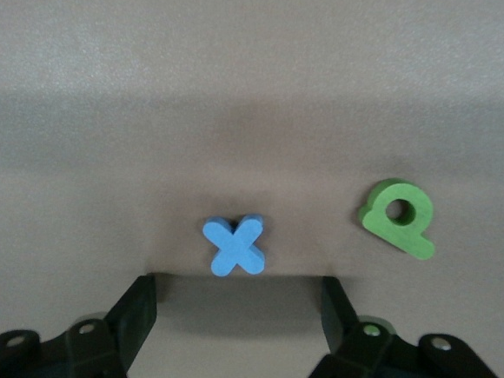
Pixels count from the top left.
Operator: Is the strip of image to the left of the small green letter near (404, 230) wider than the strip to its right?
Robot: Yes.
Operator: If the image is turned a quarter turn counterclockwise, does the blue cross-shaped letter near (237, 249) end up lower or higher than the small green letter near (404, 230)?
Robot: Lower.
